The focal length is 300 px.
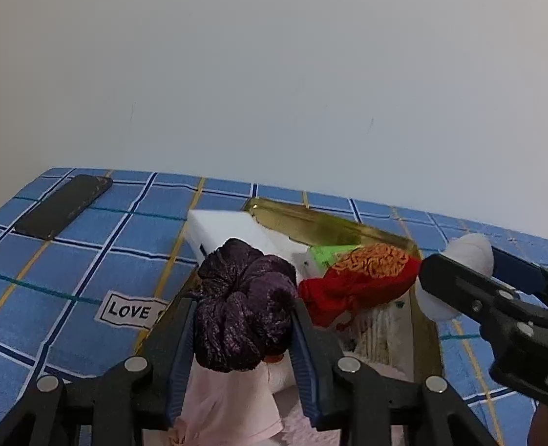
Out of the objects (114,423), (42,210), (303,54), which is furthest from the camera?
(303,54)

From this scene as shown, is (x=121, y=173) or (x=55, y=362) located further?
(x=121, y=173)

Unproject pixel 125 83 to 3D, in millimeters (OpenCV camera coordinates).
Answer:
(-218, -213, 380)

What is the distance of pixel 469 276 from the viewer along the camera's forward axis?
0.14m

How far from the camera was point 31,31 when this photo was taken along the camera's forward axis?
299 millimetres

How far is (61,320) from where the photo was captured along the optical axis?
198 mm

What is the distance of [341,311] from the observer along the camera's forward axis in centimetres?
19.9

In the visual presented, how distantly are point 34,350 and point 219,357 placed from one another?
0.19m

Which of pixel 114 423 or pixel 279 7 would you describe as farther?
pixel 279 7

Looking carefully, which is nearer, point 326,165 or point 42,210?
point 42,210

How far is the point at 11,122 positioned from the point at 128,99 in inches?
10.47

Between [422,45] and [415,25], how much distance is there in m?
0.03

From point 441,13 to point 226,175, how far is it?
446 millimetres

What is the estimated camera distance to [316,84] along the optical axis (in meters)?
0.40

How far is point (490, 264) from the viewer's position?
13.8 centimetres

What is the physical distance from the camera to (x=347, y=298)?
0.20 metres

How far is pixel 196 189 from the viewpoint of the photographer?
433mm

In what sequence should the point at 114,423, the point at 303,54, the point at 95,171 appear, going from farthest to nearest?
the point at 95,171, the point at 303,54, the point at 114,423

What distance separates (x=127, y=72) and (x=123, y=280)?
314 millimetres

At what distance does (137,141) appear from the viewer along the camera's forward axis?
432mm

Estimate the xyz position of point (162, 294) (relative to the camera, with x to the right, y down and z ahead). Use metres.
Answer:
(-0.099, 0.064, 0.252)

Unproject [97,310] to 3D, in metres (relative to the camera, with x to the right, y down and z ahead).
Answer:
(-0.149, 0.075, 0.217)

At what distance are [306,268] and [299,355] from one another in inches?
7.78
